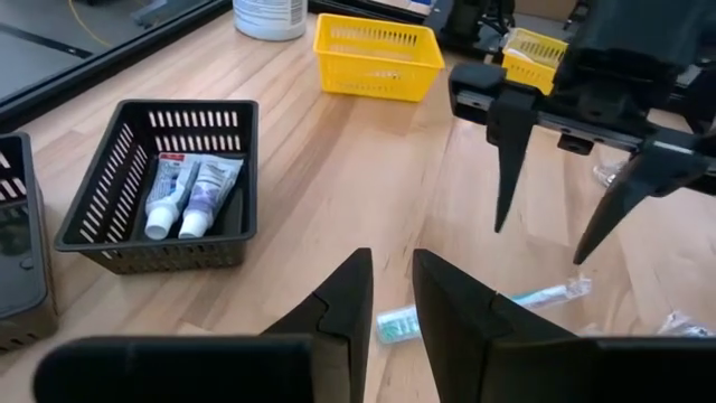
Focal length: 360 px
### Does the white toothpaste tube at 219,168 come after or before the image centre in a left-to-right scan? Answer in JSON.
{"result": "before"}

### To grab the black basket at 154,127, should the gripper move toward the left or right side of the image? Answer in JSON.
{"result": "left"}

